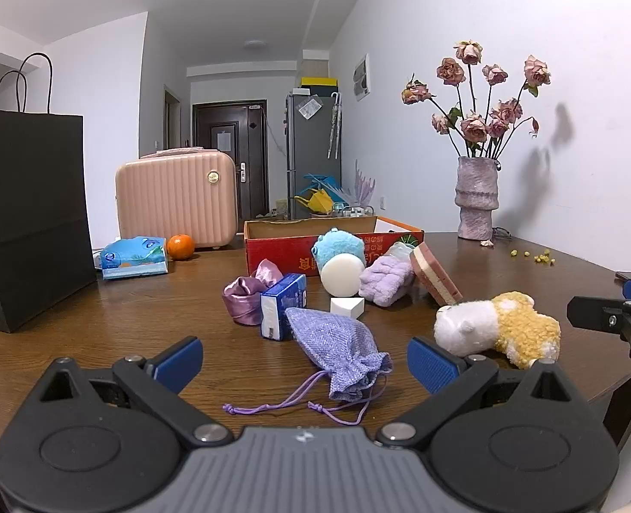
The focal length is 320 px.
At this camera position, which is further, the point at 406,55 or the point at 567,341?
the point at 406,55

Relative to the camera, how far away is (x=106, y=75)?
7.306 ft

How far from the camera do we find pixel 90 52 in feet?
6.928

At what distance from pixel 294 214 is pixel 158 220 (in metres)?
2.735

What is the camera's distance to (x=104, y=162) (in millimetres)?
2449

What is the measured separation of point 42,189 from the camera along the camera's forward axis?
0.371 metres

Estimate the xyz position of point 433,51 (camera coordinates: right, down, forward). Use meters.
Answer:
(0.584, -0.996, 1.262)

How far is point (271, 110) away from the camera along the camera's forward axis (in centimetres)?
458.6

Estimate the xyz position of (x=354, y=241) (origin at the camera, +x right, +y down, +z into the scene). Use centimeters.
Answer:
(6.4, -2.5, 52.0)

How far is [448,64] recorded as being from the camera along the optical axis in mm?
646

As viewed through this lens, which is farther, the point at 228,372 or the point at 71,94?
the point at 71,94

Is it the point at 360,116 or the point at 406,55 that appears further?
the point at 360,116

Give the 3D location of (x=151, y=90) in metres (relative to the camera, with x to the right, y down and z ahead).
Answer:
(-1.652, -1.695, 2.636)

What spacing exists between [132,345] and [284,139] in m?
4.845

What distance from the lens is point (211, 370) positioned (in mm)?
280

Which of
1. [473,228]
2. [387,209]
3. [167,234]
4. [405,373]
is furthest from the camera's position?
[387,209]

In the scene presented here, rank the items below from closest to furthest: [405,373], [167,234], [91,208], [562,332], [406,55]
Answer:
[405,373] → [562,332] → [167,234] → [406,55] → [91,208]

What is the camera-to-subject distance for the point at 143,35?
86.55 inches

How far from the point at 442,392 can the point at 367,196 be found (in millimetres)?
2560

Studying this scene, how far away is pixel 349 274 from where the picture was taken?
1.463ft

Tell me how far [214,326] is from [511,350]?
1.088 ft

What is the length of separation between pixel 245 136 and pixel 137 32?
8.494 ft

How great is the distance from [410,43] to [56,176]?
5.903 feet
